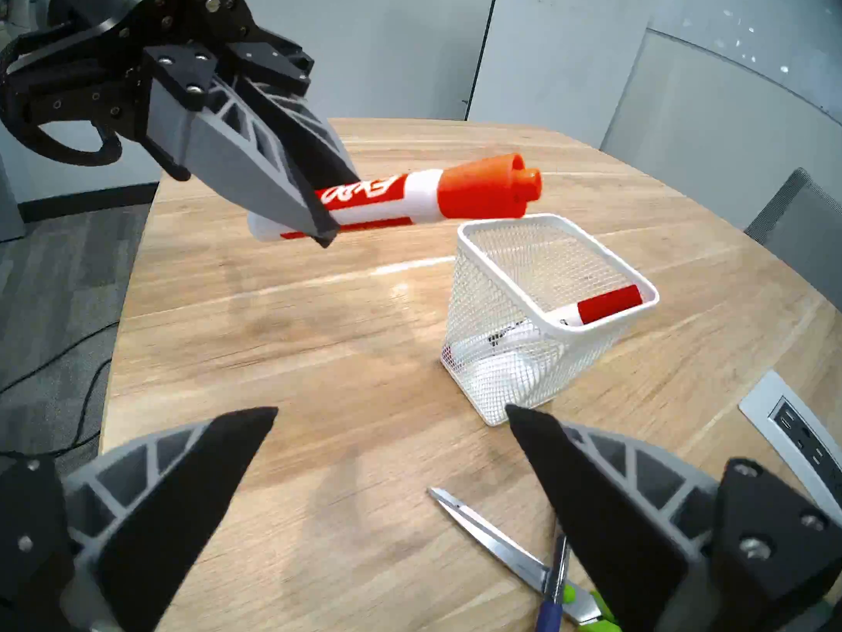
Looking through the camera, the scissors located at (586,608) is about 6.5 in away.
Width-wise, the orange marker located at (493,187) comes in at 0.6 in.
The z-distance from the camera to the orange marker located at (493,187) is 4.0 in.
